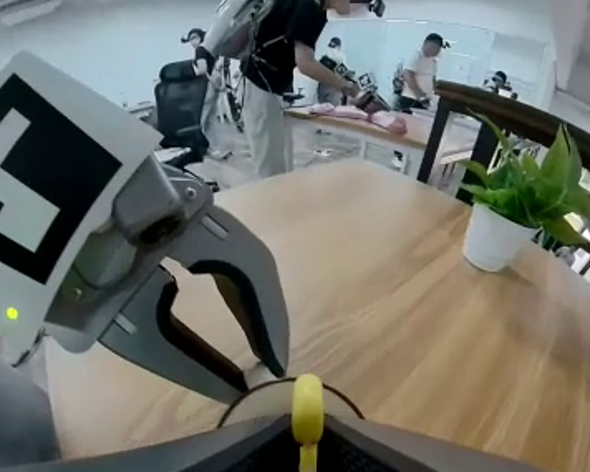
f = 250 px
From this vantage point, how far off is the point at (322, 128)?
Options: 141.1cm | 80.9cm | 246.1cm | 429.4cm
141.1cm
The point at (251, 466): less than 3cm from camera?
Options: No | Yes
No
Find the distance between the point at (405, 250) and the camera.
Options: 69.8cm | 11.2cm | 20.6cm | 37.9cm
37.9cm
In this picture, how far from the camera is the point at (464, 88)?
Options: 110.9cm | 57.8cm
57.8cm
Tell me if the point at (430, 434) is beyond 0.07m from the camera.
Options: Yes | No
Yes
